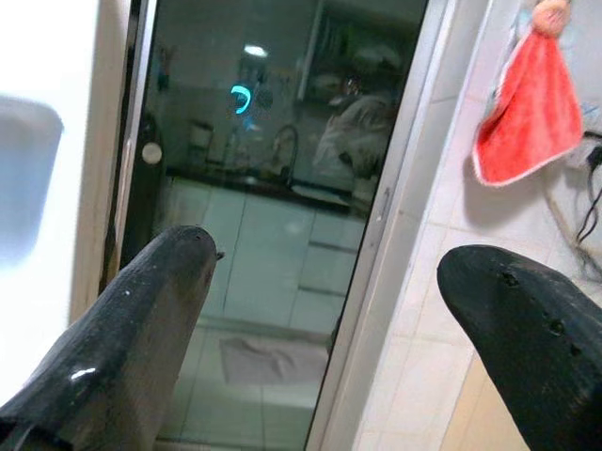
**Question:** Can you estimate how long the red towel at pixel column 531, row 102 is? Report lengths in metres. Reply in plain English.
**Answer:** 0.239m end to end.

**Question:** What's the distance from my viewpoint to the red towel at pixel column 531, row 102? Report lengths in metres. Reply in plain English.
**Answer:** Somewhere near 0.696m.

